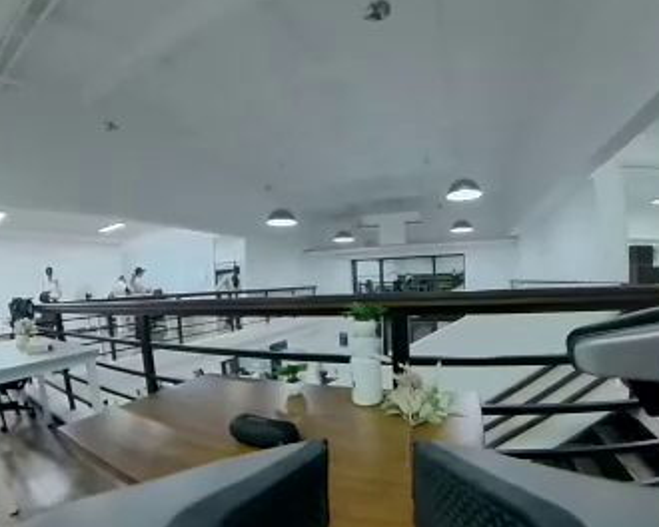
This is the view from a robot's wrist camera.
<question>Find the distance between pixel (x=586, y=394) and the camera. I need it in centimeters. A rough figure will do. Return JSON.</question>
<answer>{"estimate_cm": 170}</answer>
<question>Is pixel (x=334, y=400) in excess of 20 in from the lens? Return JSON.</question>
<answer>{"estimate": true}</answer>
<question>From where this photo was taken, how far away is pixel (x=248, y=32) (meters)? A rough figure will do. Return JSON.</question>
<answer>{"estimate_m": 2.62}</answer>
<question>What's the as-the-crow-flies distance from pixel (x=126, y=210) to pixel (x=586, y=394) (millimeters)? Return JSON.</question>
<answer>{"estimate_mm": 5477}</answer>
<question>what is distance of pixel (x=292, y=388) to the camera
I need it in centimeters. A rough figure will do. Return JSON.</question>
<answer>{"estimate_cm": 83}</answer>
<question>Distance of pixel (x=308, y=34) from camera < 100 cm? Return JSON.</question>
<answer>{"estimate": false}</answer>
